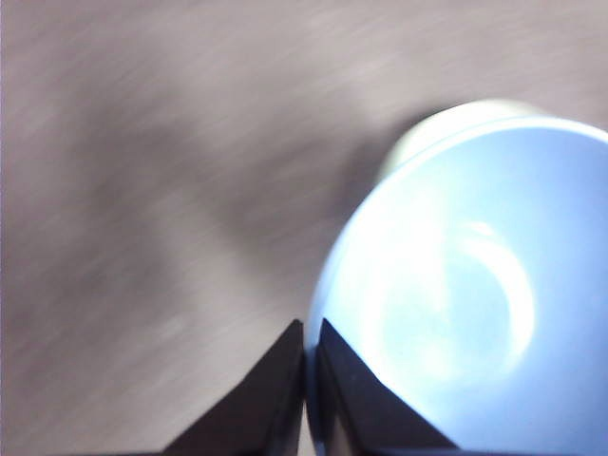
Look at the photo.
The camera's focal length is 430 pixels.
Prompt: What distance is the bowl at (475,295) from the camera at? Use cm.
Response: 16.6 cm.

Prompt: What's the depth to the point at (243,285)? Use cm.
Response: 28.6 cm.

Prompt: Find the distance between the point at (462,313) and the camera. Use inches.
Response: 6.5 in.

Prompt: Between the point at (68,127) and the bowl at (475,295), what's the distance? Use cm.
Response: 26.4 cm.

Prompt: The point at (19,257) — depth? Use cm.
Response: 25.6 cm.

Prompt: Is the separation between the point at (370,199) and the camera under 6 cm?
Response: No.

